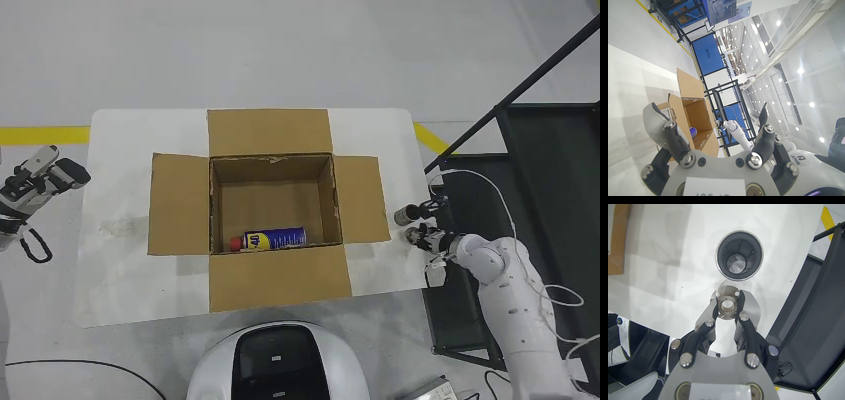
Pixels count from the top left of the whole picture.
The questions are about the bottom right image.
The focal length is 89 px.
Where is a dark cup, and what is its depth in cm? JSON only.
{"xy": [721, 257], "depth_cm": 9.9}
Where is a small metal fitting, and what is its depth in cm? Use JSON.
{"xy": [726, 293], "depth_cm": 12.5}
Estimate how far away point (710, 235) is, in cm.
15.3
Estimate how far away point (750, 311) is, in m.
0.097
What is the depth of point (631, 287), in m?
0.199
